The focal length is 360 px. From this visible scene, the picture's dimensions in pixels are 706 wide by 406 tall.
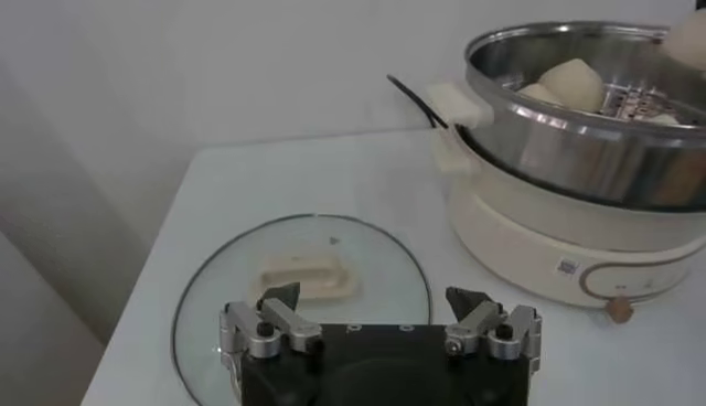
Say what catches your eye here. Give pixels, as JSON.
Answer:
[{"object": "glass lid", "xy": [303, 276]}]

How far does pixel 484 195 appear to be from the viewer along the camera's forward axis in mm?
395

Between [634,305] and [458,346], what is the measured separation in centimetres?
36.7

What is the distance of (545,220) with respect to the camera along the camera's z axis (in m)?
0.349

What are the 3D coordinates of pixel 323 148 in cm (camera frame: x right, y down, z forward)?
(-5.6, -10.1, 65.5)

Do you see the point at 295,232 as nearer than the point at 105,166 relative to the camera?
Yes

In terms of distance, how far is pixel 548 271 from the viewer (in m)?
0.374

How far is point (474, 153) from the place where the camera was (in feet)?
1.222

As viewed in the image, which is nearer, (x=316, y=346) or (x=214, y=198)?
(x=316, y=346)

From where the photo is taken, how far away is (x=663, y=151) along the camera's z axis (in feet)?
0.882

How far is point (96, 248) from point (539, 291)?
0.841 m

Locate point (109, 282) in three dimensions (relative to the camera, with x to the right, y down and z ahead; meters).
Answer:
(-0.569, 0.181, 0.834)

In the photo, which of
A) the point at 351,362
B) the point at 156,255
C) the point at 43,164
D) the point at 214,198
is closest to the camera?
the point at 351,362

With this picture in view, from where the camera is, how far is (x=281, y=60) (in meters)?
0.589

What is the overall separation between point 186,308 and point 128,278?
0.550 meters

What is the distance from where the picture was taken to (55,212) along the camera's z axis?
2.295ft

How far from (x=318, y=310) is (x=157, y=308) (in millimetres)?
183

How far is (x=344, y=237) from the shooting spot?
48.2 cm
